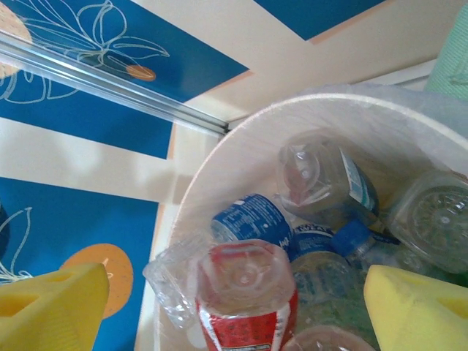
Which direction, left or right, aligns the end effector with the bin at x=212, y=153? Left
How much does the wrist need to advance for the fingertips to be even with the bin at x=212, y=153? Approx. 15.3 cm
